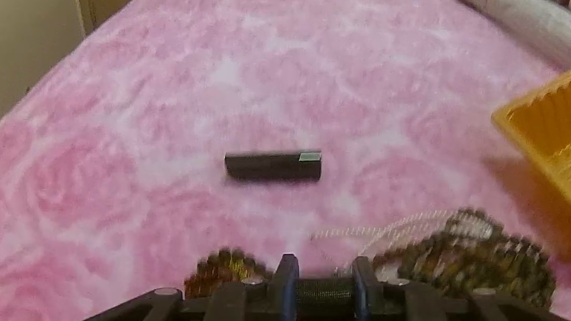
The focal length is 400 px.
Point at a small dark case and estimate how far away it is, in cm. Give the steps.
Position in the image: (273, 167)
Endpoints: (225, 166), (321, 166)
Apparent span = 321 - 225 = 96 px
Real span ≈ 7.4 cm
Distance from the camera = focal length · real span / apparent span = 400 · 7.4 / 96 = 30.8 cm
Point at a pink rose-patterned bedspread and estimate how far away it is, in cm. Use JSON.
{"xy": [258, 55], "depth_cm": 53.5}
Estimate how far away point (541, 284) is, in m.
0.21
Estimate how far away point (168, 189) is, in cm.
28.5
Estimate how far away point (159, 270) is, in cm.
21.9
